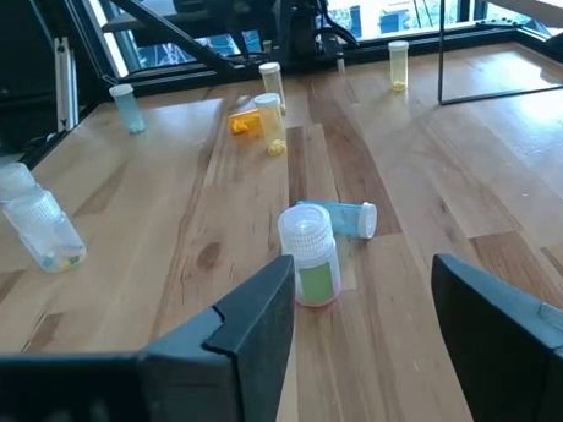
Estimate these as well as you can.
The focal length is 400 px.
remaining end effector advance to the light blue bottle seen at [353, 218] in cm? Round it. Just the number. 18
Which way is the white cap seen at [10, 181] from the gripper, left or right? left
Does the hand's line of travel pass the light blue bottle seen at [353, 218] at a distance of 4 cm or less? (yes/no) No
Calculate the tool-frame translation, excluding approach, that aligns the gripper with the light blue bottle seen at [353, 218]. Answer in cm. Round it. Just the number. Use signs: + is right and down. (1, 6)
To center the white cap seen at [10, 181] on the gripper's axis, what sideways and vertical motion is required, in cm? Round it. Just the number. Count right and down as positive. (-28, 4)
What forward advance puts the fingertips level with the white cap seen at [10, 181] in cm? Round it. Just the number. 22
